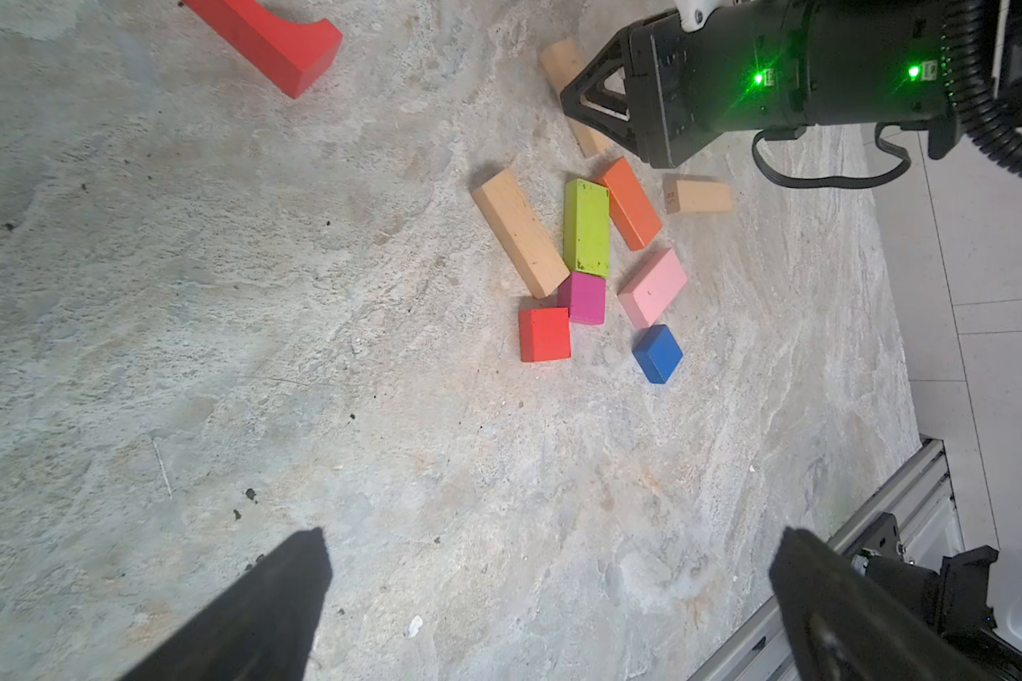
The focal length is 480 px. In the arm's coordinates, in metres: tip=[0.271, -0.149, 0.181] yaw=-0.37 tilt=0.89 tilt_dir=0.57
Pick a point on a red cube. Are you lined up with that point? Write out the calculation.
Red cube: at (544, 324)
Going straight down, the gripper lands at: (333, 462)
Gap right in the picture: about 0.112 m
Gap up in the picture: about 0.068 m
Picture right, in the arm's axes = (cos(yaw), sin(yaw)) = (cos(-0.37), sin(-0.37)) = (0.932, -0.362)
Picture up, in the arm's axes = (-sin(yaw), cos(yaw)) = (0.362, 0.932)
Move = gap right * picture right + gap up * picture up = 0.112 * (0.932, -0.362) + 0.068 * (0.362, 0.932) = (0.129, 0.023) m
New position = tip + move = (0.271, -0.149) + (0.129, 0.023) = (0.400, -0.126) m
Length of the move = sqrt(0.129^2 + 0.023^2) = 0.131 m
Lined up (within 0.02 m)? 0.131 >= 0.02, so no
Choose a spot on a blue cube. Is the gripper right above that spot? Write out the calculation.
Blue cube: at (658, 353)
Going straight down, the gripper lands at: (333, 462)
Gap right in the picture: about 0.215 m
Gap up in the picture: about 0.054 m
Picture right, in the arm's axes = (cos(yaw), sin(yaw)) = (cos(-0.37), sin(-0.37)) = (0.932, -0.362)
Picture up, in the arm's axes = (-sin(yaw), cos(yaw)) = (0.362, 0.932)
Move = gap right * picture right + gap up * picture up = 0.215 * (0.932, -0.362) + 0.054 * (0.362, 0.932) = (0.220, -0.028) m
New position = tip + move = (0.271, -0.149) + (0.220, -0.028) = (0.491, -0.177) m
Length of the move = sqrt(0.220^2 + (-0.028)^2) = 0.222 m
Lined up (within 0.02 m)? 0.222 >= 0.02, so no
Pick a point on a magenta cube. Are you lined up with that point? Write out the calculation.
Magenta cube: at (583, 288)
Going straight down, the gripper lands at: (333, 462)
Gap right in the picture: about 0.142 m
Gap up in the picture: about 0.092 m
Picture right, in the arm's axes = (cos(yaw), sin(yaw)) = (cos(-0.37), sin(-0.37)) = (0.932, -0.362)
Picture up, in the arm's axes = (-sin(yaw), cos(yaw)) = (0.362, 0.932)
Move = gap right * picture right + gap up * picture up = 0.142 * (0.932, -0.362) + 0.092 * (0.362, 0.932) = (0.166, 0.034) m
New position = tip + move = (0.271, -0.149) + (0.166, 0.034) = (0.437, -0.115) m
Length of the move = sqrt(0.166^2 + 0.034^2) = 0.169 m
Lined up (within 0.02 m)? 0.169 >= 0.02, so no
